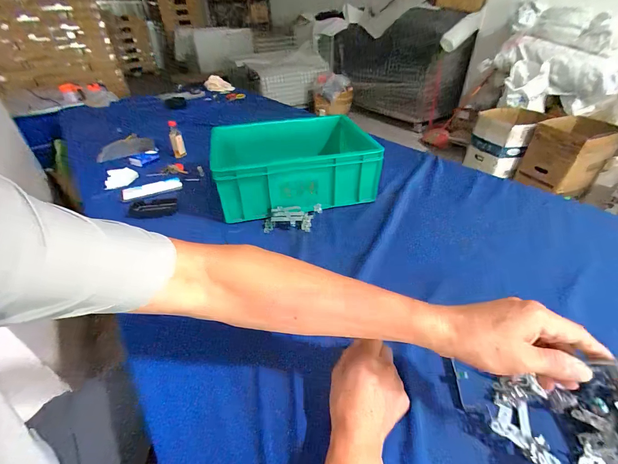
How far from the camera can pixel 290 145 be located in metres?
0.893

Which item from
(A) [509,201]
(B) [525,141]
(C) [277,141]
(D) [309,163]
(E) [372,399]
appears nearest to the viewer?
(E) [372,399]

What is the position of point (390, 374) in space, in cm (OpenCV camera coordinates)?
(9.7, 17.0, 35.3)

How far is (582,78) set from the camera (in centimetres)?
194.7

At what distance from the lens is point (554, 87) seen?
79.28 inches

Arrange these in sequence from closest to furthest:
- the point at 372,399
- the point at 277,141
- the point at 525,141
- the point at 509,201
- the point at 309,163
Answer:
the point at 372,399, the point at 309,163, the point at 509,201, the point at 277,141, the point at 525,141

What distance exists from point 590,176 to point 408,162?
153.2 cm

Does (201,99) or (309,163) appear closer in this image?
(309,163)

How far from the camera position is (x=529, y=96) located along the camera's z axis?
206.3 cm

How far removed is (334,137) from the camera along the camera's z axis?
2.828 feet

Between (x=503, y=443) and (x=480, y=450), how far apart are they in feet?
0.097

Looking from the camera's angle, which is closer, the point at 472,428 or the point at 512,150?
the point at 472,428

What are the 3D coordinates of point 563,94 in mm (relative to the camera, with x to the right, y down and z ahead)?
(1782, -959, 2060)

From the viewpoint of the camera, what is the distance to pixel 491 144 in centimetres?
195.4

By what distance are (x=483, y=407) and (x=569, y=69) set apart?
2.498m

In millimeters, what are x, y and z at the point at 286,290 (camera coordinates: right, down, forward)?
(-23, 58, 291)

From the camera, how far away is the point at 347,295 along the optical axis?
0.296 meters

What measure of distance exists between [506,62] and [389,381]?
2.645m

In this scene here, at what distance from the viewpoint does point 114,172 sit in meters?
0.853

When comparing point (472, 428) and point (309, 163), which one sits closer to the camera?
point (472, 428)

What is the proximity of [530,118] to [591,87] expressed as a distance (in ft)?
1.201

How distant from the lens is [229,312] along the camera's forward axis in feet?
0.948

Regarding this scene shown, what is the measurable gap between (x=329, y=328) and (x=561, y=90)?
2684mm
